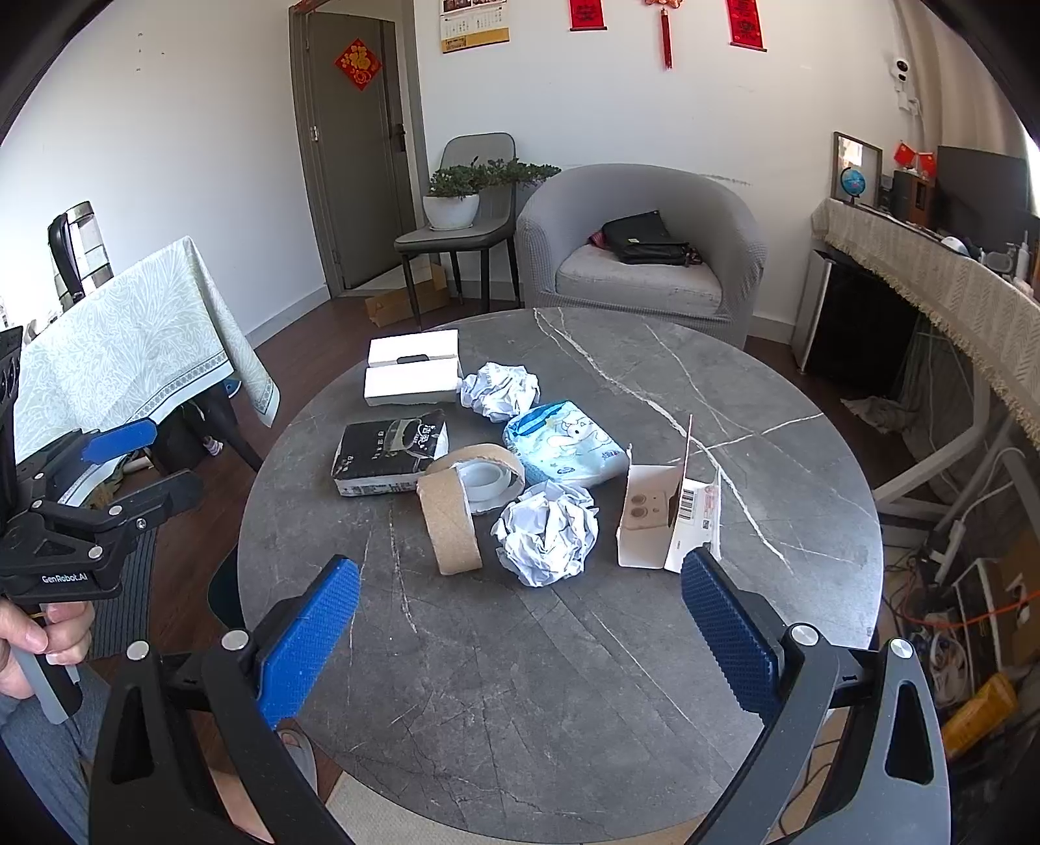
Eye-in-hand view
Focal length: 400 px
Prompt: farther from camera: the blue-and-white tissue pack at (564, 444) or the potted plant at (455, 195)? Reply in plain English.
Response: Between the blue-and-white tissue pack at (564, 444) and the potted plant at (455, 195), the greater distance from the camera belongs to the potted plant.

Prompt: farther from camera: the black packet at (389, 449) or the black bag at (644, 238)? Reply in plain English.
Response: Between the black packet at (389, 449) and the black bag at (644, 238), the greater distance from the camera belongs to the black bag.

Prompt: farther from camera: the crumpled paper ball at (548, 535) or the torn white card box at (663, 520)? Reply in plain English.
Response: Between the crumpled paper ball at (548, 535) and the torn white card box at (663, 520), the greater distance from the camera belongs to the torn white card box.

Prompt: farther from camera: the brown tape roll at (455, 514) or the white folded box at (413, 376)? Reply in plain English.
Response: Between the brown tape roll at (455, 514) and the white folded box at (413, 376), the greater distance from the camera belongs to the white folded box.

